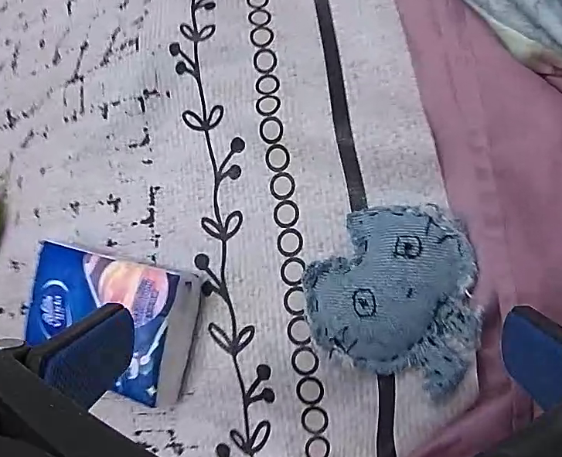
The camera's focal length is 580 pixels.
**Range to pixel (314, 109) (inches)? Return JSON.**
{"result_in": 8.9}

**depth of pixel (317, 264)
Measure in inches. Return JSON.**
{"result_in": 7.8}

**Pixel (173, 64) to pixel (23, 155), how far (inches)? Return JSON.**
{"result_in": 3.8}

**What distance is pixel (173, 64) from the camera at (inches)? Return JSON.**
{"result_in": 9.6}

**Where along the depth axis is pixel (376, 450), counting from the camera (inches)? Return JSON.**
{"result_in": 7.4}

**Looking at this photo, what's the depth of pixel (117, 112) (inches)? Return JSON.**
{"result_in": 9.6}

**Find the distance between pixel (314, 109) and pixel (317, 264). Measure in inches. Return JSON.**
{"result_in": 2.6}

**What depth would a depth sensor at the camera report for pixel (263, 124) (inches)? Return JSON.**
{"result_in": 9.1}

